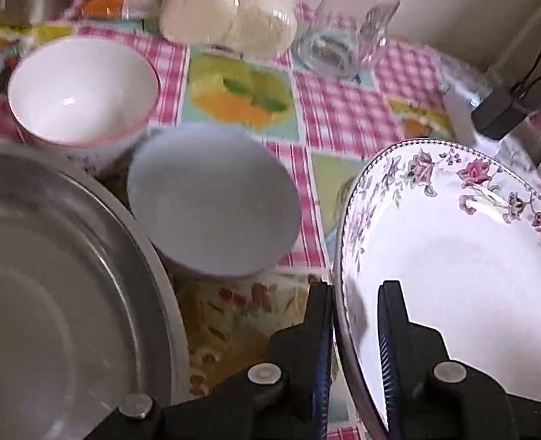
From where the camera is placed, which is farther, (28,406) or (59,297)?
(59,297)

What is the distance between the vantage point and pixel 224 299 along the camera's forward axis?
0.280 metres

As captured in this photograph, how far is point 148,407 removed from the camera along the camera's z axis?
0.240 ft

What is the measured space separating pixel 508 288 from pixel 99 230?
211 mm

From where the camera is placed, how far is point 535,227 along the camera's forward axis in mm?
184

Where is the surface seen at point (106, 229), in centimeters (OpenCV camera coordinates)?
(-8.9, 0.6, 21.3)

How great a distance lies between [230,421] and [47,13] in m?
0.440

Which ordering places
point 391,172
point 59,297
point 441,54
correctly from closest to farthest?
1. point 391,172
2. point 59,297
3. point 441,54

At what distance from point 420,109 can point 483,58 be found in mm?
326

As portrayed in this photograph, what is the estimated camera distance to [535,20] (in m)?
0.582

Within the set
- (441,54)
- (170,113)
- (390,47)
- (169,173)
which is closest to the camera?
(169,173)

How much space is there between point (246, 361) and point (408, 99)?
40.1cm

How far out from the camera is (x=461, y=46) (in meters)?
0.661

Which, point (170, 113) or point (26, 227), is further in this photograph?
point (170, 113)

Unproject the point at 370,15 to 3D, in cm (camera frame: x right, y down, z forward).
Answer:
(9.9, -21.5, 39.2)

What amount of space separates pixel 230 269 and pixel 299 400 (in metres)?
0.178

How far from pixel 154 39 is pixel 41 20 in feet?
0.429

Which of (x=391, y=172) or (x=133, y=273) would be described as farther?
(x=133, y=273)

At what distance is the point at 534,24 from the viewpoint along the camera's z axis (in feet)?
1.935

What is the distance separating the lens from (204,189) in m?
0.288

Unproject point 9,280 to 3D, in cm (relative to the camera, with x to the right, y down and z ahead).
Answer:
(-15.2, 3.6, 20.4)

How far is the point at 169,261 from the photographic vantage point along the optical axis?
8.90 inches

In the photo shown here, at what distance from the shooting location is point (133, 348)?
0.202 m
